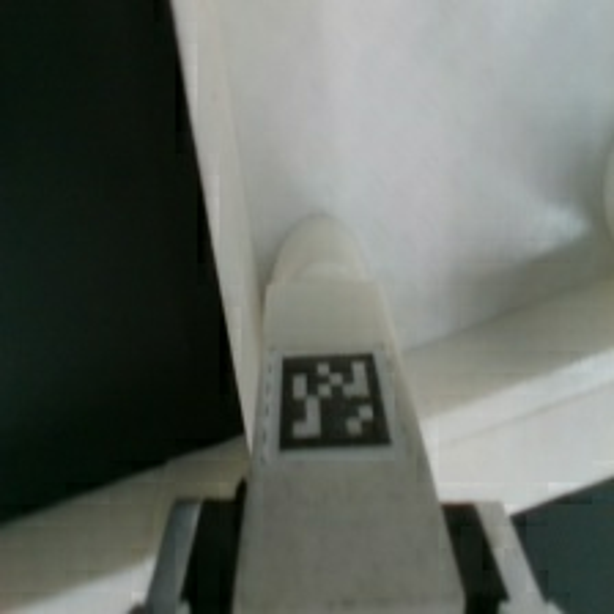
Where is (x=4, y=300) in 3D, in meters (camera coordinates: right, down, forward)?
(-0.101, 0.000, 0.143)

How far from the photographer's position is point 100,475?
160 millimetres

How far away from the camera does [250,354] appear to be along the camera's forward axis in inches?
4.89

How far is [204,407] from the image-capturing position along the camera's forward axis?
0.515 feet

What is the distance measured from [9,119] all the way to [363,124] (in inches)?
4.23

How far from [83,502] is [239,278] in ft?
0.28

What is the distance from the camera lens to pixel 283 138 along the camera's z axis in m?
0.14

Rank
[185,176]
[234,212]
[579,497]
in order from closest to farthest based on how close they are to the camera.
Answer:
1. [234,212]
2. [185,176]
3. [579,497]

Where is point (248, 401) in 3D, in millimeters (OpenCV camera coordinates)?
(-19, 16, 127)

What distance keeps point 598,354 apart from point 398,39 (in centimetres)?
8.5

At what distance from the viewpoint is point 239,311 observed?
120 millimetres

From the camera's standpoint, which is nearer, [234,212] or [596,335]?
[234,212]

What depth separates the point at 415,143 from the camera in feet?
0.46

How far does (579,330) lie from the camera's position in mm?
147

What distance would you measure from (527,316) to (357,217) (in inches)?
2.59

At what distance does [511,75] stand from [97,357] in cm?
14.6

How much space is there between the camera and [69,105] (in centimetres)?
13.1

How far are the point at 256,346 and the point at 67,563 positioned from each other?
0.08m

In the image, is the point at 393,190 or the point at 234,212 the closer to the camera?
the point at 234,212

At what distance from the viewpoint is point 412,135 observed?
0.14 meters

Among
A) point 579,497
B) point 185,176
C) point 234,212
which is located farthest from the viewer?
point 579,497

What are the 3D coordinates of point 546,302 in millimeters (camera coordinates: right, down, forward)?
(84, 0, 156)

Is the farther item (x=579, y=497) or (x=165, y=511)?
(x=579, y=497)
